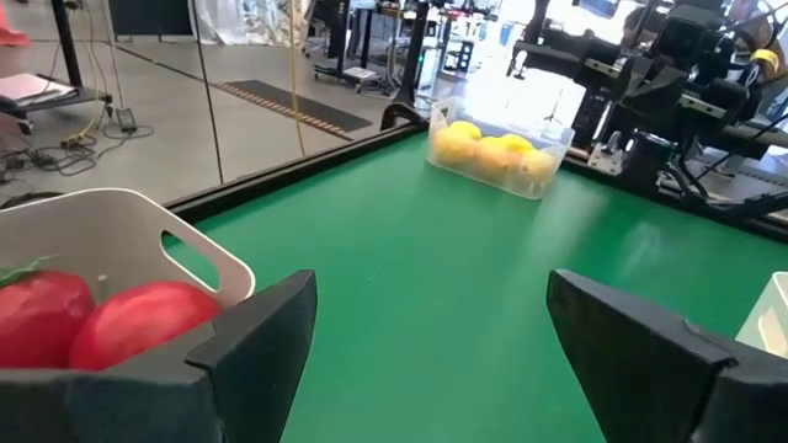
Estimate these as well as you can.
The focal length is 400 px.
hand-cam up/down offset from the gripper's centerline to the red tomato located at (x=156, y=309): down: 4.4 cm
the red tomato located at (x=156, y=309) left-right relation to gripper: left
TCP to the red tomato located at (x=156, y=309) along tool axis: 6.3 cm
